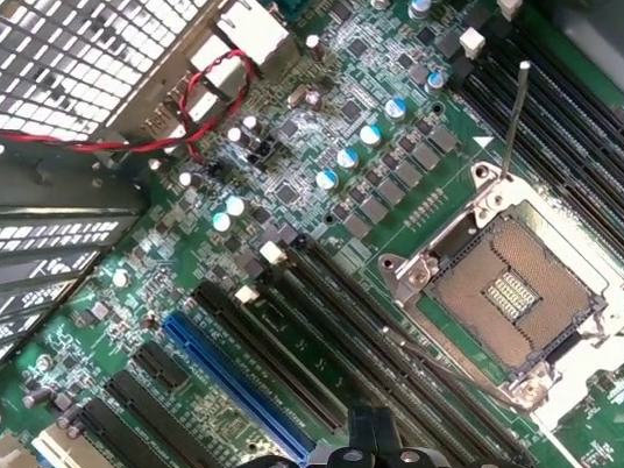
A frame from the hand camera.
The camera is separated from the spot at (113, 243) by 22cm.
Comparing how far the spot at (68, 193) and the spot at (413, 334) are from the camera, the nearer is the spot at (68, 193).
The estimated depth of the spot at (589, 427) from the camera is 19cm.
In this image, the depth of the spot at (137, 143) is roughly 20cm.
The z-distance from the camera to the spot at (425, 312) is 20cm.
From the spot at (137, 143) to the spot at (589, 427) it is 23cm.
